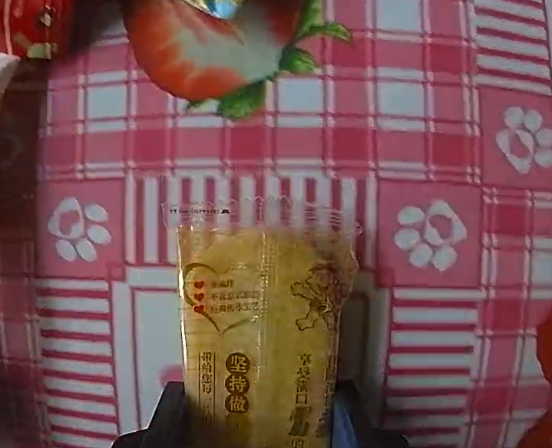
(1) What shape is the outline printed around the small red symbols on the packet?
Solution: The outline is shaped like a heart.
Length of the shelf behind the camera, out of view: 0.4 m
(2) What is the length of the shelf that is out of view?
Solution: The out-of-view shelf is 0.4 m long.
(3) please estimate depth for the spot at pixel (28, 159)
Roughly is fine.
Solution: Roughly 11 cm.
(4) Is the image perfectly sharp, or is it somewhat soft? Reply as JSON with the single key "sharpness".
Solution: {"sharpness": "somewhat soft"}
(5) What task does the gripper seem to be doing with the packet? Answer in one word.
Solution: Grasping
